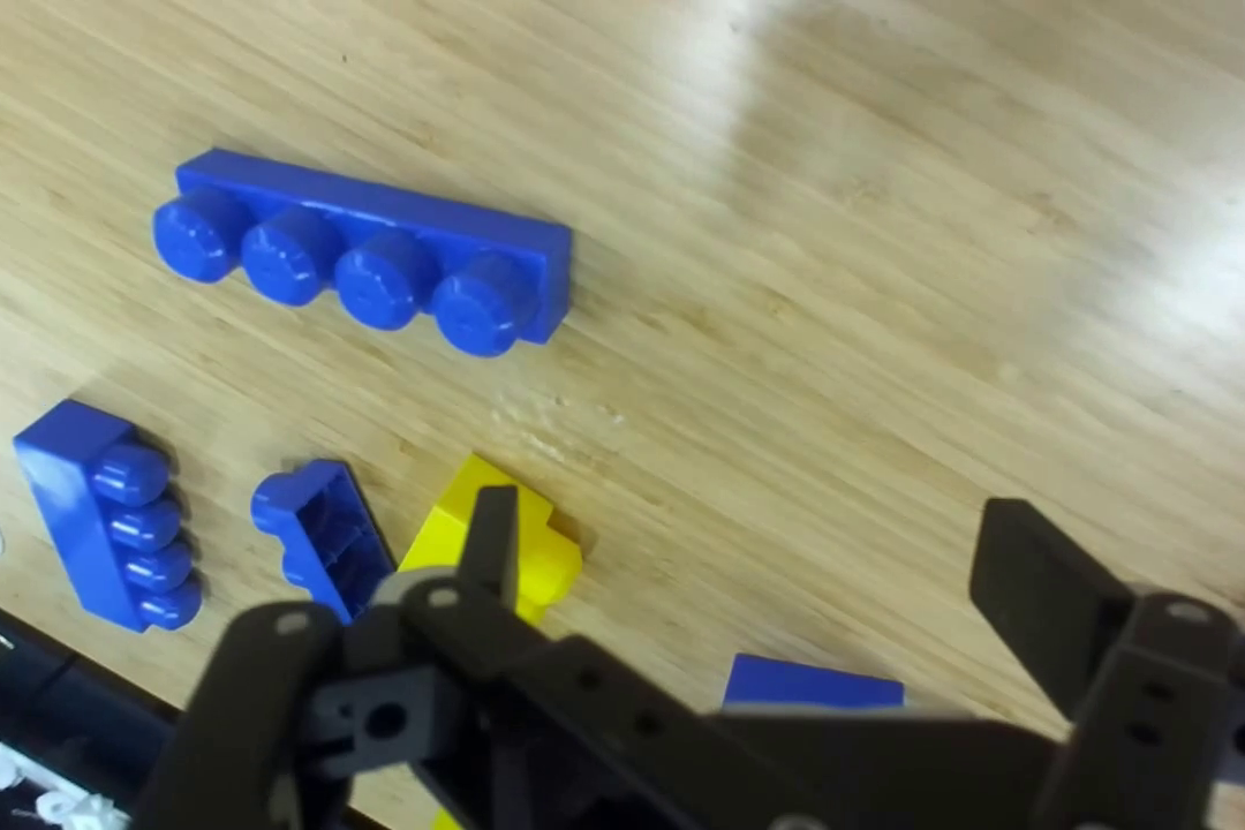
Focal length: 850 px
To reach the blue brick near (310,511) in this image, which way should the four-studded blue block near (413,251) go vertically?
Down
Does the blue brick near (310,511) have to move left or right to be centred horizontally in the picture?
Right
